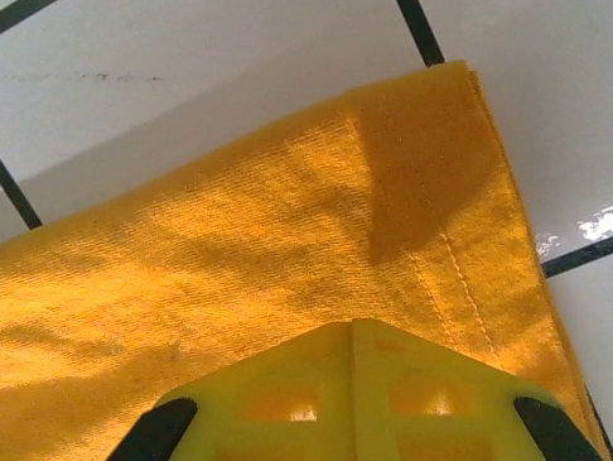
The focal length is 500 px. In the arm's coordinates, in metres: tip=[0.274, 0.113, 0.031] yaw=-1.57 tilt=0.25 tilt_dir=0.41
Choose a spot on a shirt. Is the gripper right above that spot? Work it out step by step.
Shirt: at (255, 221)
Going straight down, the gripper lands at: (359, 309)
Gap right in the picture: about -0.022 m
Gap up in the picture: about 0.019 m
Picture right, in the arm's axes = (cos(yaw), sin(yaw)) = (cos(-1.57), sin(-1.57)) = (0.001, -1.000)
Picture up, in the arm's axes = (-sin(yaw), cos(yaw)) = (1.000, 0.001)
Move = gap right * picture right + gap up * picture up = -0.022 * (0.001, -1.000) + 0.019 * (1.000, 0.001) = (0.019, 0.022) m
Goal = tip + move = (0.274, 0.113) + (0.019, 0.022) = (0.293, 0.135) m
Length of the move = sqrt(0.019^2 + 0.022^2) = 0.029 m
Lined up (within 0.02 m)? 0.029 >= 0.02, so no
